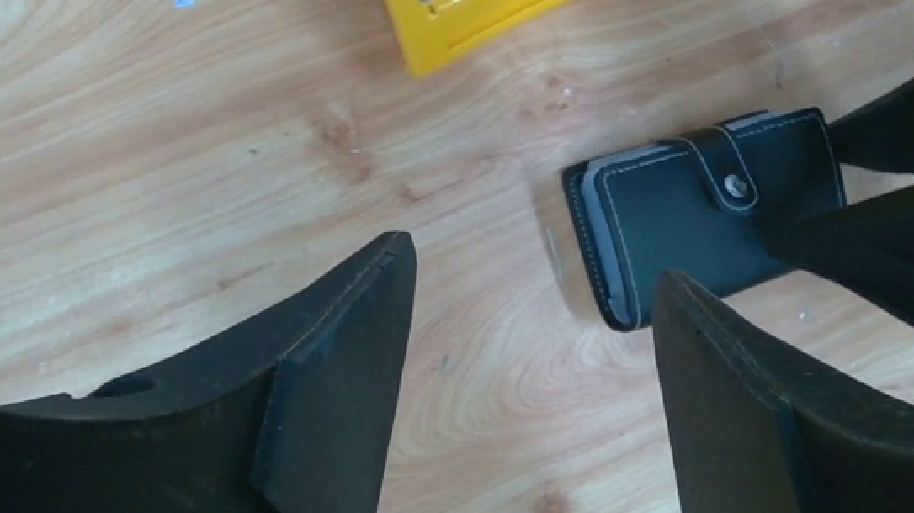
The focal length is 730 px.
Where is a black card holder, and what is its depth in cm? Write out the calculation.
Location: (677, 202)
Opposite edges: (583, 253), (840, 178)
Size in pixels = sqrt((840 - 583)^2 + (253 - 178)^2) = 268 px
Real size: about 11.1 cm
Distance = focal length * real size / size in pixels = 730 * 11.1 / 268 = 30.2 cm
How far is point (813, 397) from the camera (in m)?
0.080
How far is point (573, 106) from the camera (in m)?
0.311
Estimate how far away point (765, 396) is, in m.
0.082
